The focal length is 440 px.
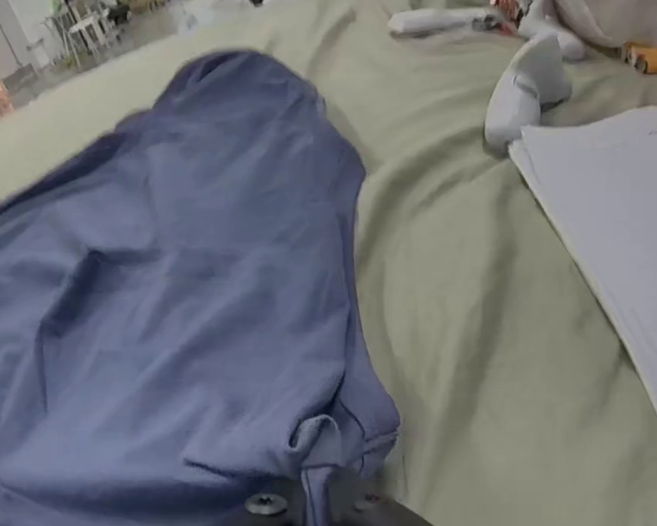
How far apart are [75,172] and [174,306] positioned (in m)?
0.280

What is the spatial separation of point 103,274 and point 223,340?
126mm

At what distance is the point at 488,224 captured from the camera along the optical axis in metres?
0.231

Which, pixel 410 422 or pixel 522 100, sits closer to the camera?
pixel 410 422

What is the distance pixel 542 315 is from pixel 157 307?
203 mm

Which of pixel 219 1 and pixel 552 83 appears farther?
pixel 219 1

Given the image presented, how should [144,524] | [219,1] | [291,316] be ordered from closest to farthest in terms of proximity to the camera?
[144,524] < [291,316] < [219,1]

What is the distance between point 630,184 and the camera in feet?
0.724

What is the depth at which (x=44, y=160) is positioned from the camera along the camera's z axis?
0.518 metres

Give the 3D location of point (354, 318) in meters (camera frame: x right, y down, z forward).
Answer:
(0.012, 0.026, 0.206)

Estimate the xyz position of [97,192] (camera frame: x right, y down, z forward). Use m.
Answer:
(-0.217, -0.068, 0.373)

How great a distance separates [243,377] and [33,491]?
120 millimetres

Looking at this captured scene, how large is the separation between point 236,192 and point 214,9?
5.025 meters

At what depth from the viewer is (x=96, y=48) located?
4619mm

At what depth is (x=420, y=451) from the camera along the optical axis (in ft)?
0.504

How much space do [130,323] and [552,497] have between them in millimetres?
232

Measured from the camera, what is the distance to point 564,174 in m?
0.239

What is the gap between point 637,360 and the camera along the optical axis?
0.505ft

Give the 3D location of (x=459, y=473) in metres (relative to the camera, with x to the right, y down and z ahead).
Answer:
(0.049, 0.077, 0.144)

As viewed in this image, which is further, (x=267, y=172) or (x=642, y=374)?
(x=267, y=172)

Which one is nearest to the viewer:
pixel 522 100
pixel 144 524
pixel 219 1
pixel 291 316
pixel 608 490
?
pixel 608 490

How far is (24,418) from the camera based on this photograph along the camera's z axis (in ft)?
0.633

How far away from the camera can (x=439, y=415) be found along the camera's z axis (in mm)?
162
